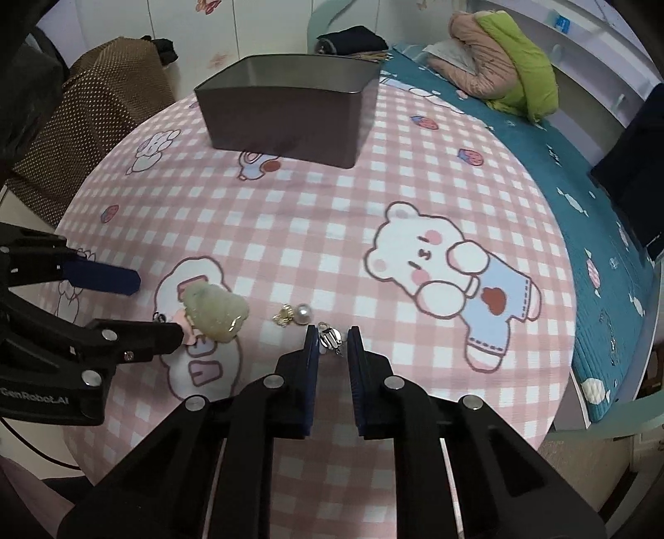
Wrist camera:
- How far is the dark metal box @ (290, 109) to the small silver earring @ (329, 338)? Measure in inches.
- 6.2 inches
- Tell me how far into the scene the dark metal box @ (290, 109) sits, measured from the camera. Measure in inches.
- 6.2 inches
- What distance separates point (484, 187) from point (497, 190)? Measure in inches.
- 0.6 inches
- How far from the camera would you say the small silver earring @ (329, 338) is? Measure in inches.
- 5.2 inches
